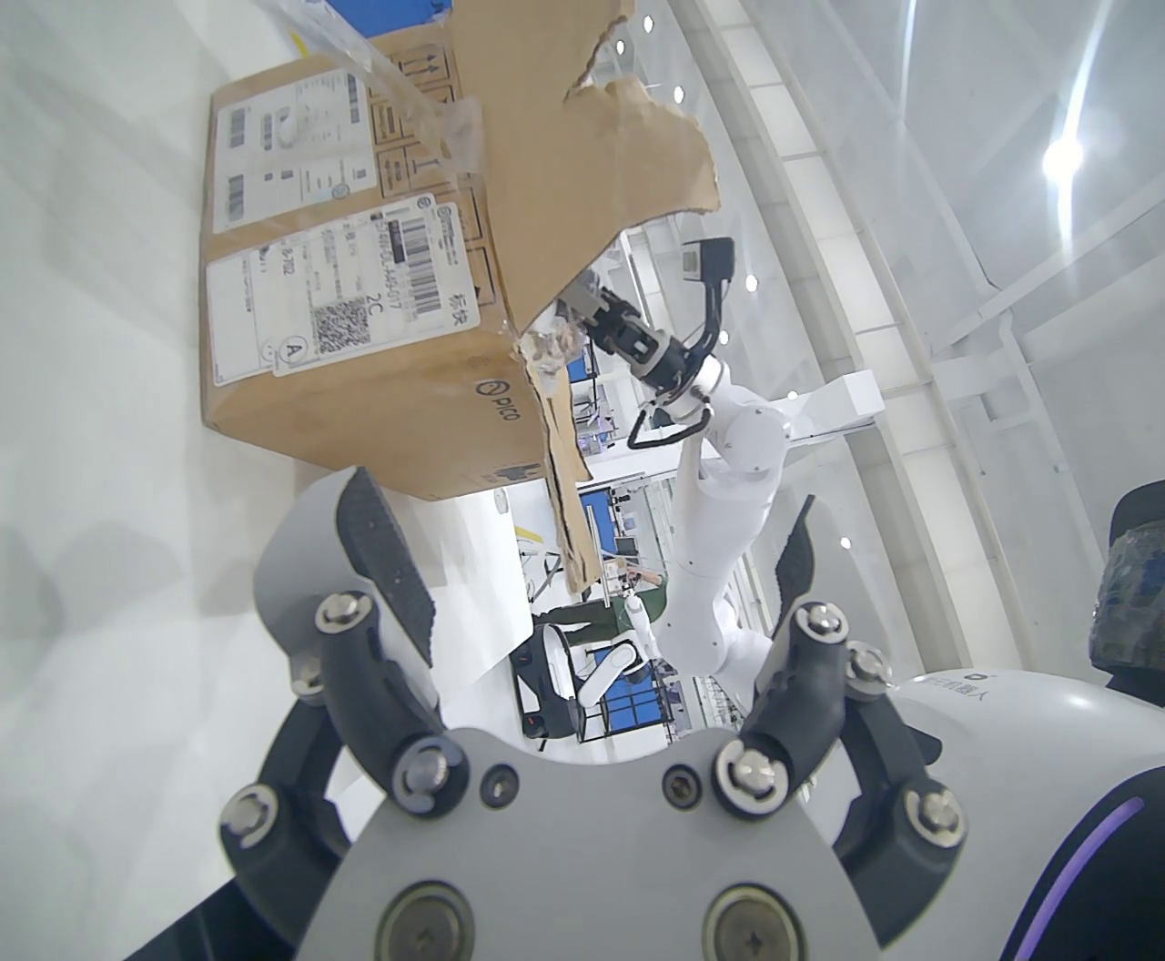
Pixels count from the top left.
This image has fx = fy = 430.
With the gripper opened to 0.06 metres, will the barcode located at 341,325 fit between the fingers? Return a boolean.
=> true
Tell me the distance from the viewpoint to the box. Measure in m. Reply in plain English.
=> The distance from the camera to the box is 0.21 metres.
